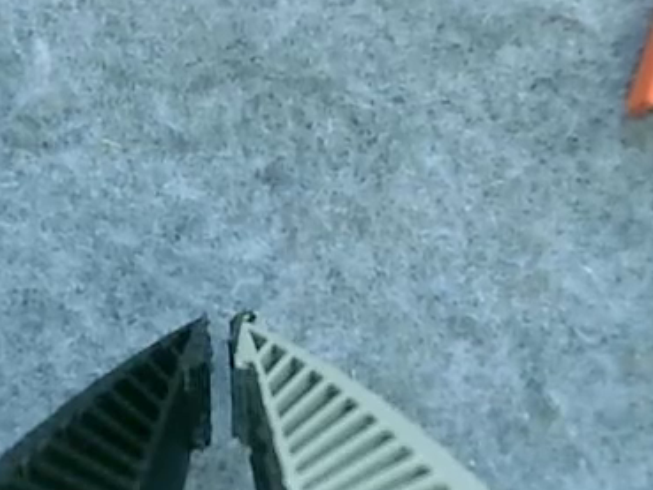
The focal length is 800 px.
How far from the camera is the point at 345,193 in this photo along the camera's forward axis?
0.136m

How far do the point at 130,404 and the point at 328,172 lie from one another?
0.174ft

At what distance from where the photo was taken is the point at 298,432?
0.323 ft

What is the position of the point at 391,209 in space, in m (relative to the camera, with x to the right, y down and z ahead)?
(0.011, -0.006, 0.136)

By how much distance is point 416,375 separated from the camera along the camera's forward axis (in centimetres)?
13.5

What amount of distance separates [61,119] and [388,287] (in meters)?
0.063

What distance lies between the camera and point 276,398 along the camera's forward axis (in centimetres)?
10.4

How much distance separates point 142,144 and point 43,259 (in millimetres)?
26

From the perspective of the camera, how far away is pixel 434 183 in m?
0.137

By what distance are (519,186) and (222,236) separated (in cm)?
5.1

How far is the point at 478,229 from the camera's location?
137 mm

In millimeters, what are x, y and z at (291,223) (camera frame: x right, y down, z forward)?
(-6, -4, 135)

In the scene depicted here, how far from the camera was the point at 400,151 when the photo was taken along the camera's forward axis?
0.449 ft

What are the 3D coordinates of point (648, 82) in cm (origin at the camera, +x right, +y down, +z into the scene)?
(5.1, -2.6, 13.2)

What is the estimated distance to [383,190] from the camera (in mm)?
136

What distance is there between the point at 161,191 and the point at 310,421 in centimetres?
5.3

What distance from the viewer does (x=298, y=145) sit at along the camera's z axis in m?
0.136
